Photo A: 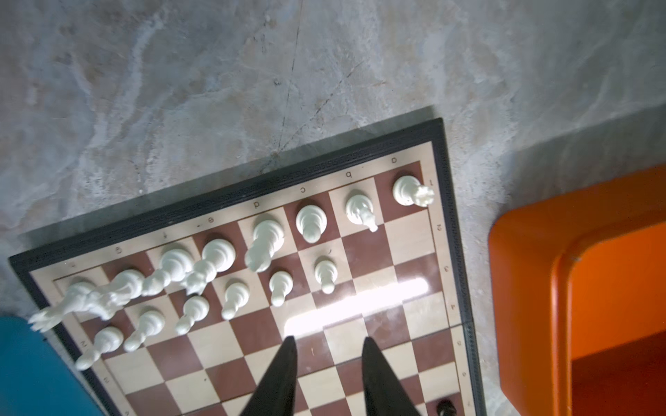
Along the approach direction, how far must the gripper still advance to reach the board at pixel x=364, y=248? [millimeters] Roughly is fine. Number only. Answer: 75
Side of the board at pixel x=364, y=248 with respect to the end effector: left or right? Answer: right
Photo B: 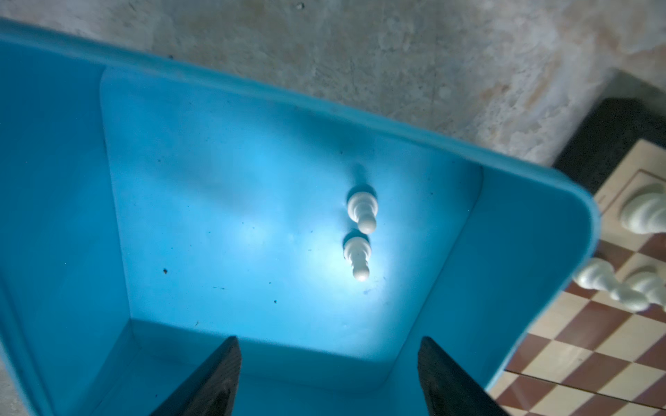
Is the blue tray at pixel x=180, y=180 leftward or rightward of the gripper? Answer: left
